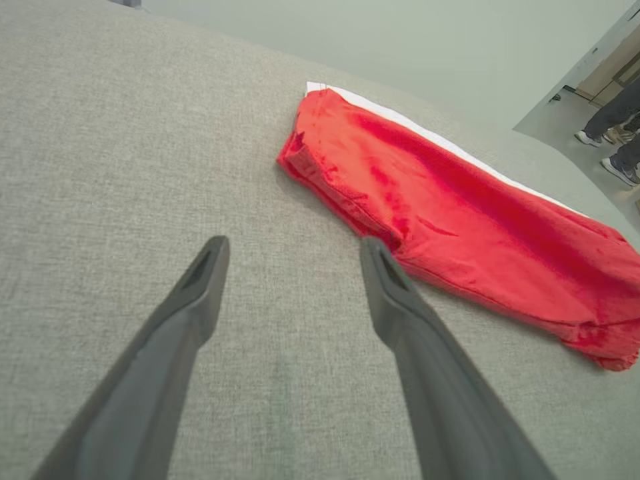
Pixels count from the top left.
Operator: How far is the garment near column 471, row 226 from where the picture was taken?
a: 0.766 m b: 0.428 m c: 0.239 m
Robot: c
Operator: Please compare point column 487, row 346 and point column 57, row 277 and say which is nearer to the camera.
a: point column 57, row 277 b: point column 487, row 346
Robot: a
Operator: distance from camera to point column 562, row 385?
a: 0.746 m b: 0.231 m c: 0.415 m
Robot: b
Operator: State how much farther from the camera point column 223, row 342 is than point column 454, row 451.
a: 0.041 m b: 0.088 m c: 0.187 m
Robot: b
Operator: Which is the more distant of point column 345, row 167 and point column 169, row 349?
a: point column 345, row 167 b: point column 169, row 349
Robot: a
Operator: Using depth, how far is point column 562, row 385 from the garment near column 471, row 226?
a: 0.121 m b: 0.069 m
Robot: a
